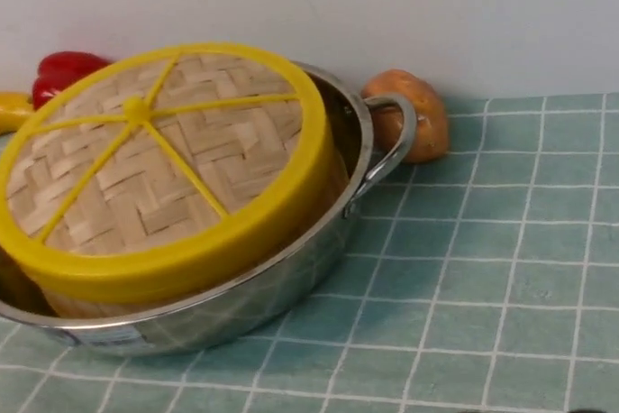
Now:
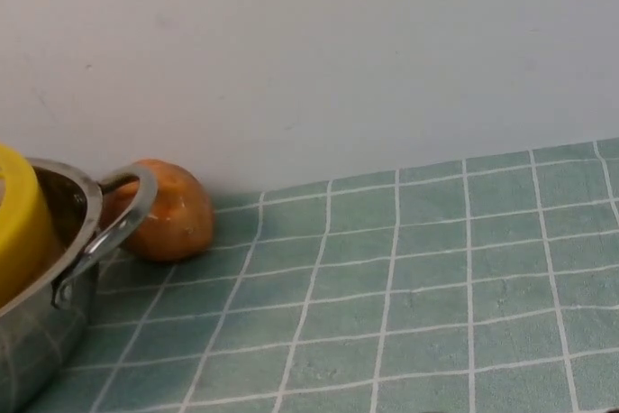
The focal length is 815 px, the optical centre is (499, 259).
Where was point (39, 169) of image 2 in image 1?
[319, 84]
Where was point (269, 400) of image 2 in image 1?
[497, 310]
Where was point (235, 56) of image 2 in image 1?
out of view
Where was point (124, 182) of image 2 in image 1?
[387, 106]
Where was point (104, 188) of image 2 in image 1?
[370, 107]
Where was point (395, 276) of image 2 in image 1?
[598, 207]
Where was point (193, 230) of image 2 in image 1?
[434, 144]
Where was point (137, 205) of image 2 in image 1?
[404, 138]
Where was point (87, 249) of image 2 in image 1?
[368, 175]
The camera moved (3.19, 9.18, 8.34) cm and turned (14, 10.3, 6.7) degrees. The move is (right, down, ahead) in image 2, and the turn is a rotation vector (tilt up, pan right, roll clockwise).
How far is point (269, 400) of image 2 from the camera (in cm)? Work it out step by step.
Match in image 1: (497, 310)
Lens distortion: small
Corrected for the turn = (497, 310) rotated by (-14, -10.3, -6.7) degrees = (363, 529)
Parallax in y = 529 - 400 = 129 px
Pixels from centre = 529 - 259 = 270 px
Depth = (focal length * move down - pixels from centre * move ahead) / parallax = (815 * 9.18 - 270 * 8.34) / 129 = (7481.7 - 2251.8) / 129 = 5229.9 / 129 = 40.5 cm
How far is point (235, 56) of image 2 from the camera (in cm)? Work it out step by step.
Match in image 1: out of view, so can't triangulate
Estimated depth: about 54.9 cm
